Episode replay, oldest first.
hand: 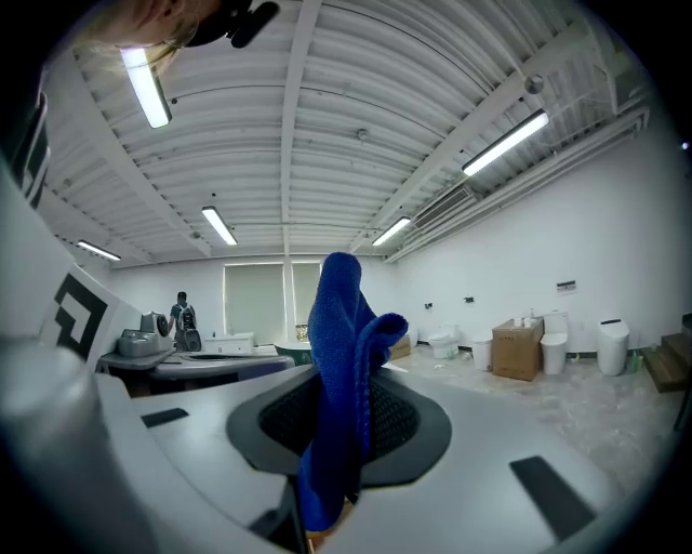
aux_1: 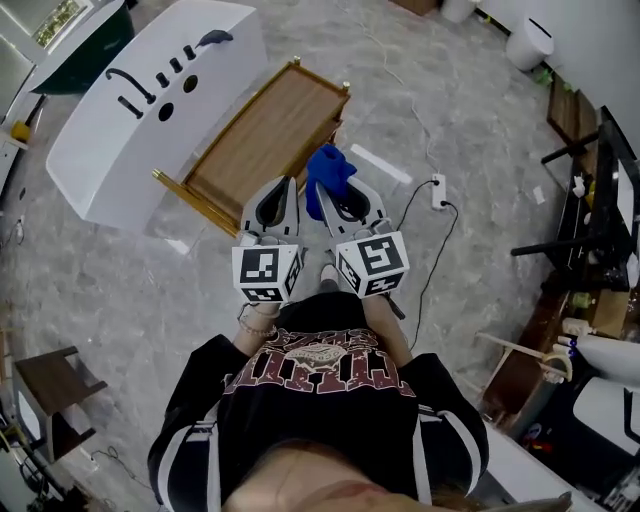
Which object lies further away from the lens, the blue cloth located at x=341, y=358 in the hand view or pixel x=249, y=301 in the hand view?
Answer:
pixel x=249, y=301 in the hand view
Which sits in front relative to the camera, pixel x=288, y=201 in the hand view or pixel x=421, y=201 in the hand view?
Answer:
pixel x=288, y=201 in the hand view
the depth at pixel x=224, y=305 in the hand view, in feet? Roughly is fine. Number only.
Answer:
11
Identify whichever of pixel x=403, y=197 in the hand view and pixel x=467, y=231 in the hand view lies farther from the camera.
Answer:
pixel x=467, y=231 in the hand view
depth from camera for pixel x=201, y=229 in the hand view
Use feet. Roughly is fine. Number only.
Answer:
8
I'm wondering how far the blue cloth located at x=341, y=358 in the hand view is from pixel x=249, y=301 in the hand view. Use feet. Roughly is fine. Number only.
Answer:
14
